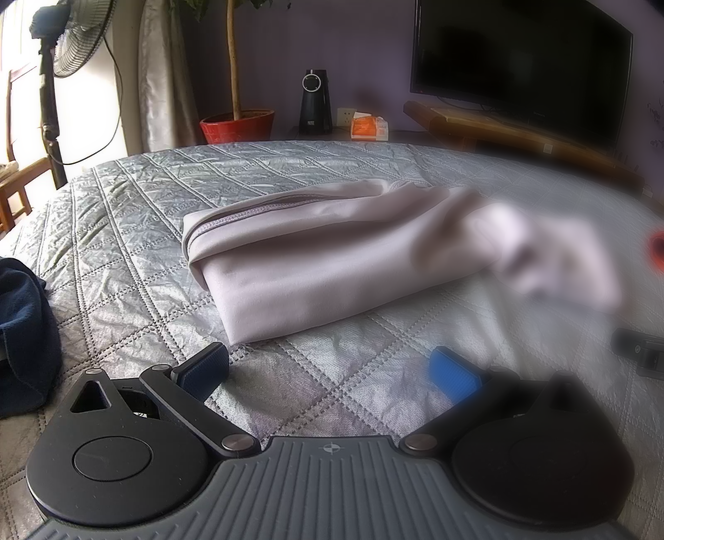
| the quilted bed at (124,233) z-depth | 0.259 metres |
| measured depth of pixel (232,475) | 0.051 metres |
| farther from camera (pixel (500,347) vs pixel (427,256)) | pixel (427,256) |
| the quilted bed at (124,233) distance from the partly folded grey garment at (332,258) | 0.219 metres |
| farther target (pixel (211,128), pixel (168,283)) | pixel (211,128) |
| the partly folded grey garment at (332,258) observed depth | 0.191 metres |
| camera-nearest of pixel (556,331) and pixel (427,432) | pixel (427,432) |
